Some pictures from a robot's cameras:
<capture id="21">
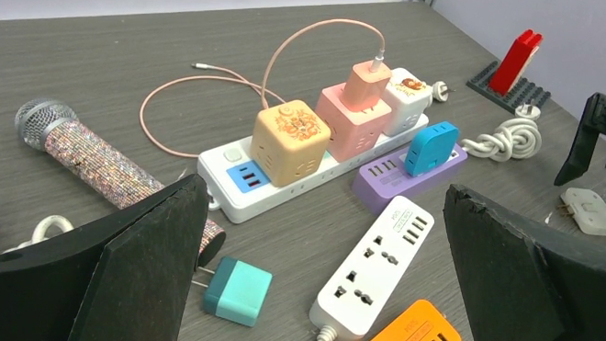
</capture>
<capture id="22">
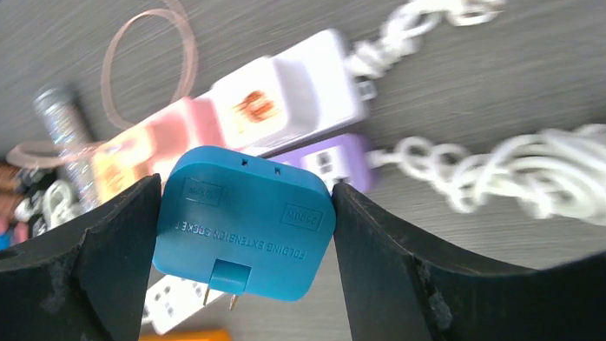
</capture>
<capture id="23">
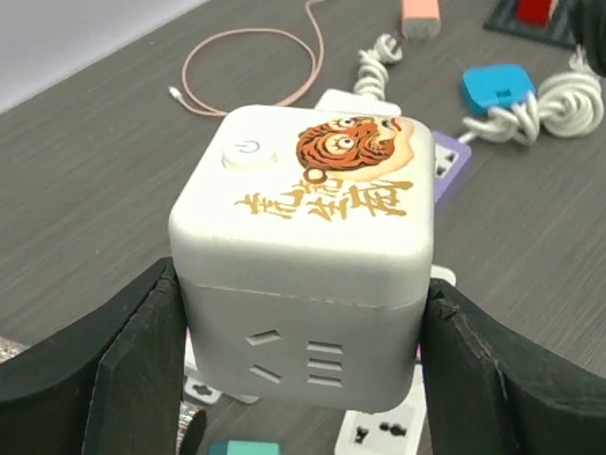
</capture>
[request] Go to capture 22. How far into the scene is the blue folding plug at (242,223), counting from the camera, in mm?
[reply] Roughly 140 millimetres.
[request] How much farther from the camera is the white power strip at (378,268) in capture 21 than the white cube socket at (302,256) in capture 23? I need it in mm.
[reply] 240 millimetres.
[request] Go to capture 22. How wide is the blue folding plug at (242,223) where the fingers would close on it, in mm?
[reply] Roughly 64 millimetres.
